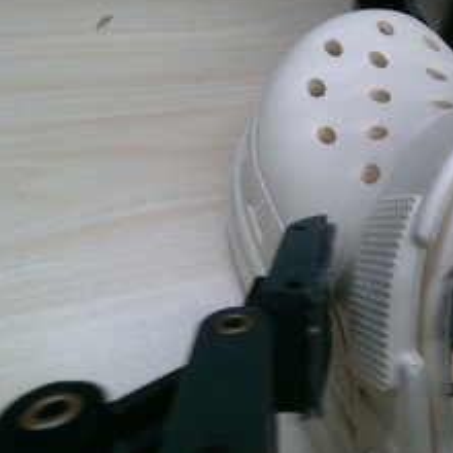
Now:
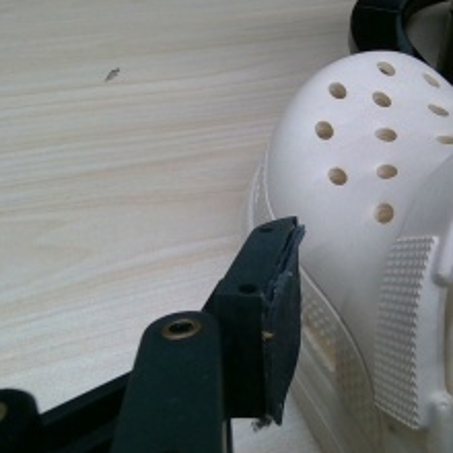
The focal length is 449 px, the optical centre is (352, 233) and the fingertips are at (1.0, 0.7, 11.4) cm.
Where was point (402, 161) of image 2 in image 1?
[393, 123]
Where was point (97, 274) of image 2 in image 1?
[80, 226]
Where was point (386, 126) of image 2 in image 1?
[380, 87]
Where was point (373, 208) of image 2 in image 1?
[360, 169]
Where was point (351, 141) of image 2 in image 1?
[343, 100]
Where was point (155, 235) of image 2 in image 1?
[141, 189]
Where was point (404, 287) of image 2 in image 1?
[383, 247]
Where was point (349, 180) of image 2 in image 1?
[337, 139]
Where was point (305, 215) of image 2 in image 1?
[291, 173]
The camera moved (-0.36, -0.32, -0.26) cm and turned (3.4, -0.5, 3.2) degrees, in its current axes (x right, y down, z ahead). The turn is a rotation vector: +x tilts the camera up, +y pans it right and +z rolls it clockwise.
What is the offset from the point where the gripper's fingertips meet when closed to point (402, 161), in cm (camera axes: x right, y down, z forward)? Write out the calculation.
Same point in image 1: (393, 123)
Lens distortion: small
Corrected for the turn = (393, 123) rotated by (-3.4, 0.5, -3.2) degrees = (391, 149)
Shift in y = 149 - 161 = -12 px
Pixels from centre = 149 - 233 = -84 px
Depth = (focal length × move down - pixels from centre × move ahead) / shift = (449 × (-0.32) - (-84) × (-0.26)) / (-12) = (-143.68 - 21.84) / (-12) = -165.52 / (-12) = 13.8 cm
Right of the camera = (x - centre x) × depth / focal length = (402 - 352) × 13.8 / 449 = 1.5 cm
Down from the camera = (y - centre y) × depth / focal length = (161 - 233) × 13.8 / 449 = -2.2 cm
Offset = (right, down, depth) - fingertips = (1.5, -2.2, 13.8) - (1.0, 0.7, 11.4) = (0.5, -2.9, 2.4) cm
Between the fingers? no
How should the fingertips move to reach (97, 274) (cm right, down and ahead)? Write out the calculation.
Same point in image 1: (80, 226)
Lens distortion: small, but there's too little parallax to triangulate reliably
Estimated depth ≈ 18.7 cm
Right of the camera = (x - centre x) × depth / focal length = (97 - 352) × 18.7 / 449 = -10.6 cm
Down from the camera = (y - centre y) × depth / focal length = (274 - 233) × 18.7 / 449 = 1.7 cm
Offset = (right, down, depth) - fingertips = (-10.6, 1.7, 18.7) - (1.0, 0.7, 11.4) = (-11.6, 1.0, 7.3) cm
Between the fingers? no
